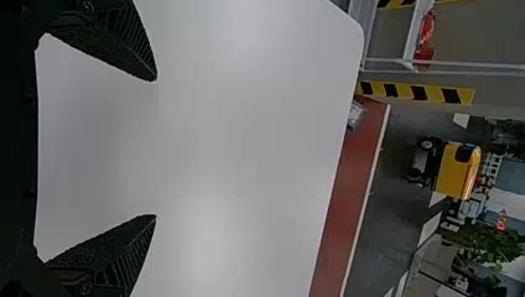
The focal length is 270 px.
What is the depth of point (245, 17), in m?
0.313
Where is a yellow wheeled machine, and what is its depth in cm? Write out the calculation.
Pixel: (447, 160)
Edge pixels: (437, 191), (453, 142)
Apparent size = √((453 − 437)² + (191 − 142)²) = 52 px
Real size ≈ 71.4 cm
Depth = focal length × real size ÷ apparent size = 270 × 71.4 ÷ 52 = 370.7 cm
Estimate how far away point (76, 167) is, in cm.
22.6
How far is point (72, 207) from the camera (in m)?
0.230
